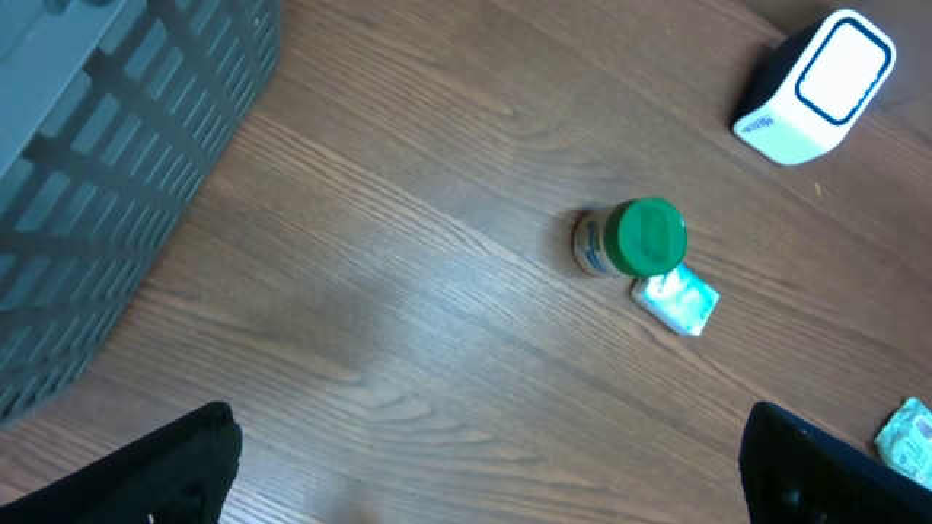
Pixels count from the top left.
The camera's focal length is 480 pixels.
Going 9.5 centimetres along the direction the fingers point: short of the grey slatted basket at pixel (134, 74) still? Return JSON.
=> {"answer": true}
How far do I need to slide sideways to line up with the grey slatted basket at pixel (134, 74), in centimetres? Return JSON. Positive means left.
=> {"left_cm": 13.5}
